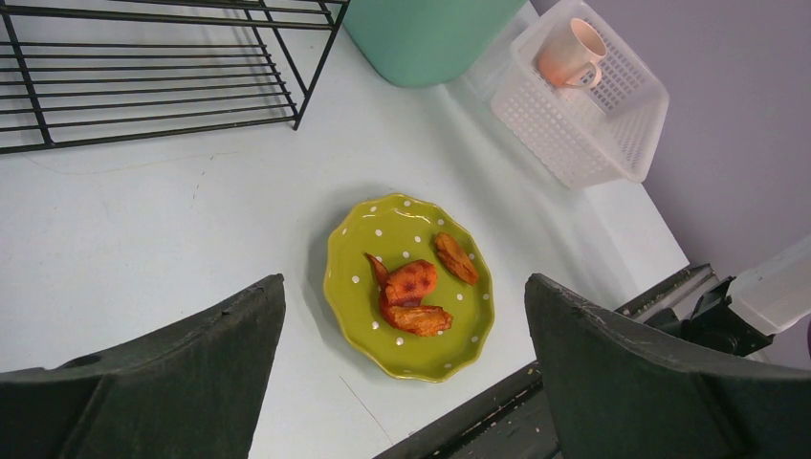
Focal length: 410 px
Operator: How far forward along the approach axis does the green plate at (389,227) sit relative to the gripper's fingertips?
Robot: 209mm.
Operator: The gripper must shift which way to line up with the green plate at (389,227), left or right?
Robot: Left.
